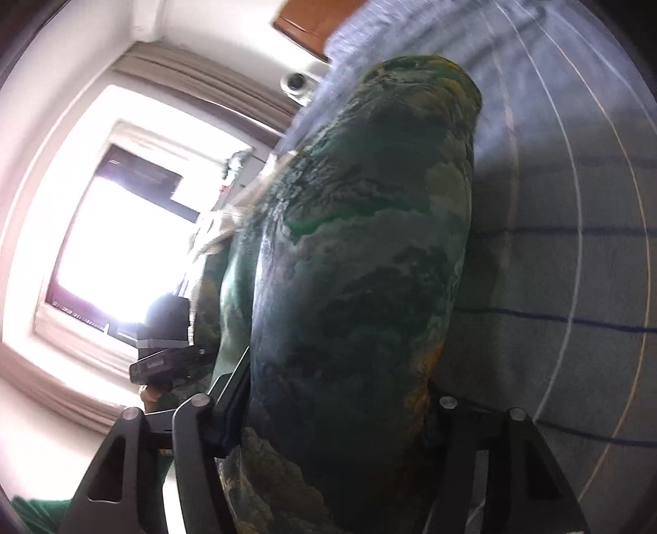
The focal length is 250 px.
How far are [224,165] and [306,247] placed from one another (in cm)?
279.4

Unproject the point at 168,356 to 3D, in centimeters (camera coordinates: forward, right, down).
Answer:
(20.2, -14.9, 7.0)

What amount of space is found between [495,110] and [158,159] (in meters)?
3.088

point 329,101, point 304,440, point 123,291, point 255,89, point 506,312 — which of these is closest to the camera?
point 304,440

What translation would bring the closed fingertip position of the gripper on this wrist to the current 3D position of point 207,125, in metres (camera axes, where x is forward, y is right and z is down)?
(1.640, -1.051, -1.463)

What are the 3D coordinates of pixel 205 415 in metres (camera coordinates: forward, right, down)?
(0.072, -0.041, 0.046)

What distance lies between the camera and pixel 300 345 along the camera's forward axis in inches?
2.95

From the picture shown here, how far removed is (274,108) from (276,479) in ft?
8.069

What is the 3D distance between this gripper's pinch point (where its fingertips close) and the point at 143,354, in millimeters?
235

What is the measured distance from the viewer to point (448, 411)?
72 mm

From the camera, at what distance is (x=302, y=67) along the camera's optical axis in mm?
1487

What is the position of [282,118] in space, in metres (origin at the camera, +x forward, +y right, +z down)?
(1.887, -0.370, -1.472)

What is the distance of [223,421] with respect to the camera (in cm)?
7.4

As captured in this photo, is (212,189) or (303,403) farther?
(212,189)

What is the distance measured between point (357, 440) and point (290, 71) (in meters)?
2.377

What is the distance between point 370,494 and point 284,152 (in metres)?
0.824

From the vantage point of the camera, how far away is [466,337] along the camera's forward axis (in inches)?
4.61

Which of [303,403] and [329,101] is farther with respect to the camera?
[329,101]

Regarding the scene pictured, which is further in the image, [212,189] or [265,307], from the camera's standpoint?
[212,189]

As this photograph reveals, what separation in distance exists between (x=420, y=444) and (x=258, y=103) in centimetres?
244.3

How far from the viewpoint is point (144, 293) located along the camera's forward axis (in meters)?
2.287

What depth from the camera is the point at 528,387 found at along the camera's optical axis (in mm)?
79

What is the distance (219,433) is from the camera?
0.069 m

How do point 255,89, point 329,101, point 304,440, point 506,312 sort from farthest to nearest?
point 255,89 → point 329,101 → point 506,312 → point 304,440

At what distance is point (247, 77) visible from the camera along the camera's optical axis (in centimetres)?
168.1

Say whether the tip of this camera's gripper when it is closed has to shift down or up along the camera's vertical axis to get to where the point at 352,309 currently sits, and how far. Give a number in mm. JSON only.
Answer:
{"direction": "up", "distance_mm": 29}

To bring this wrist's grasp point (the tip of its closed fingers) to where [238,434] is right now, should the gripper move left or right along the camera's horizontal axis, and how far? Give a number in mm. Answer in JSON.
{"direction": "left", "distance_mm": 33}
